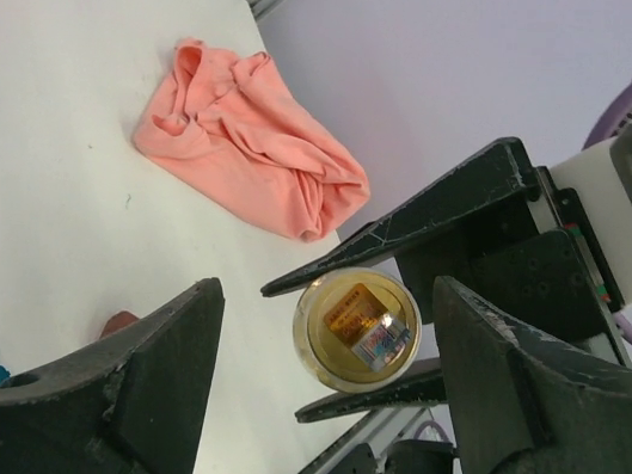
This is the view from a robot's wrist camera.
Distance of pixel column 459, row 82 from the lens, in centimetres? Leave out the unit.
68.4

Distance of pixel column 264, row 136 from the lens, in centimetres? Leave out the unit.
59.9

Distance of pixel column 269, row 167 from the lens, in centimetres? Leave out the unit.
61.5

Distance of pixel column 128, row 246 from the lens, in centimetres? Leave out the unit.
42.6

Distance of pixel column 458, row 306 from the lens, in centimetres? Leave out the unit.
11.5

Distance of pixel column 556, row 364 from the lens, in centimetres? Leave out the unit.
7.8

